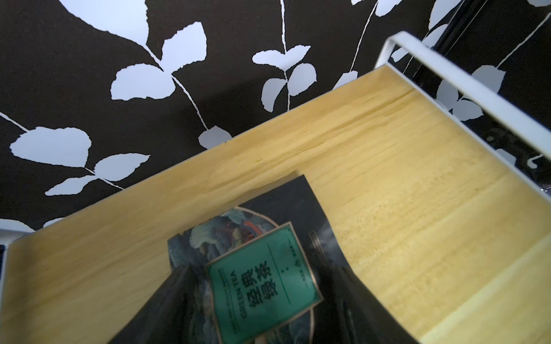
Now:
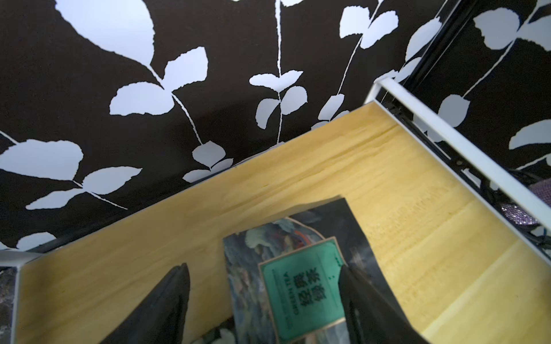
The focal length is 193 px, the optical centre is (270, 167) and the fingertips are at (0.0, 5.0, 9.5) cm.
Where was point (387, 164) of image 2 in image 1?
[399, 134]
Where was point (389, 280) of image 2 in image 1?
[396, 265]
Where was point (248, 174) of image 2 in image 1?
[240, 149]
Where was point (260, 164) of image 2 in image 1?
[254, 137]
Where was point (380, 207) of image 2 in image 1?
[389, 183]
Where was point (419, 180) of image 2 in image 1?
[439, 151]
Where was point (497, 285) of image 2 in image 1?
[537, 272]
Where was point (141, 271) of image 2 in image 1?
[122, 251]
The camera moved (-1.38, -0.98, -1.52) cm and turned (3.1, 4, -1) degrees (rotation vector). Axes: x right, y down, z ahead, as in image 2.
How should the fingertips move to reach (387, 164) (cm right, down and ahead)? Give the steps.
Match in image 1: (399, 134)
Lens distortion: small, but non-square pixels can throw off triangulation
Estimated depth ≈ 15.2 cm
Right of the camera = (x − centre x) × depth ÷ focal length = (387 − 270) × 15.2 ÷ 193 = 9.2 cm
Down from the camera = (y − centre y) × depth ÷ focal length = (164 − 167) × 15.2 ÷ 193 = -0.2 cm
From the fingertips = (right, down, depth) − fingertips = (9.2, -0.2, 15.2) − (0.0, 5.0, 9.5) = (9.2, -5.2, 5.7) cm
Would closing now pinch that exact spot? no
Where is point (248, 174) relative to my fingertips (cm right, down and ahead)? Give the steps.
Match in image 1: (240, 149)
Lens distortion: small
Corrected for the turn = (240, 149) rotated by (-3.1, -4, 1) degrees = (226, 159)
Disparity in x = 226 − 248 = -22 px
Pixels from centre = 226 − 270 = -44 px
Depth = (focal length × move right − pixels from centre × move ahead) ÷ disparity = (193 × (-1.38) − (-44) × (-1.52)) ÷ (-22) = (-266.34 − 66.88) ÷ (-22) = -333.22 ÷ (-22) = 15.1 cm
Right of the camera = (x − centre x) × depth ÷ focal length = (248 − 270) × 15.1 ÷ 193 = -1.7 cm
Down from the camera = (y − centre y) × depth ÷ focal length = (174 − 167) × 15.1 ÷ 193 = 0.5 cm
From the fingertips = (right, down, depth) − fingertips = (-1.7, 0.5, 15.1) − (0.0, 5.0, 9.5) = (-1.7, -4.5, 5.6) cm
Would closing now pinch that exact spot? no
